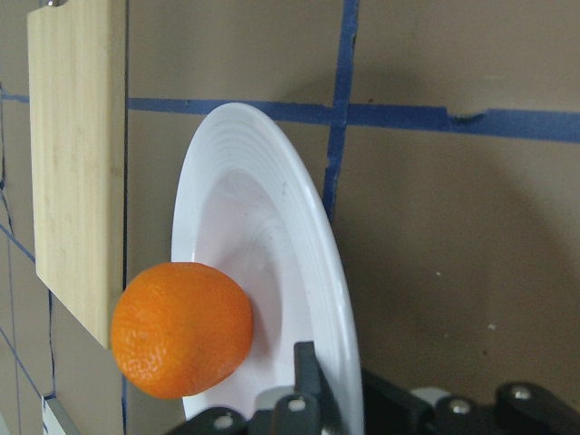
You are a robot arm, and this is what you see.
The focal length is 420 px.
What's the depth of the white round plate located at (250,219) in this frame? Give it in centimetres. I'd estimate 21.2 centimetres.
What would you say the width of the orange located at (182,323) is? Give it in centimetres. 6.9 centimetres, roughly.
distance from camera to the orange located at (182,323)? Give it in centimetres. 19.9 centimetres.
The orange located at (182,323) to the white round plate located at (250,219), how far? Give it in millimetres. 59 millimetres
